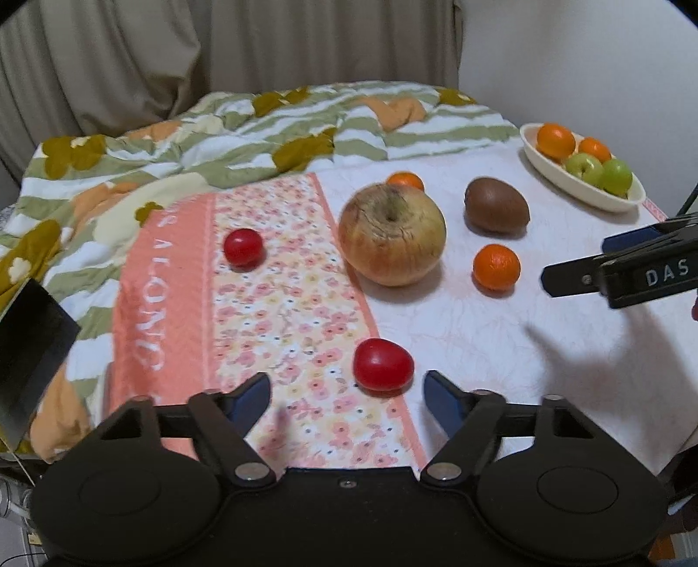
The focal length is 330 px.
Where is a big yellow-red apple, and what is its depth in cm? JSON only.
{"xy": [391, 234], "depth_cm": 19.1}
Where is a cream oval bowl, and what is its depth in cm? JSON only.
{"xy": [567, 183], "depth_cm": 29.0}
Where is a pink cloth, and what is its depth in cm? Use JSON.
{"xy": [480, 349], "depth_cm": 20.0}
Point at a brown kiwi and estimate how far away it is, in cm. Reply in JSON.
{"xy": [496, 210], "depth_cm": 24.5}
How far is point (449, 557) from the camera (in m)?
0.04
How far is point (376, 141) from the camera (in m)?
0.70
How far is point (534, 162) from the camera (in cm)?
32.6
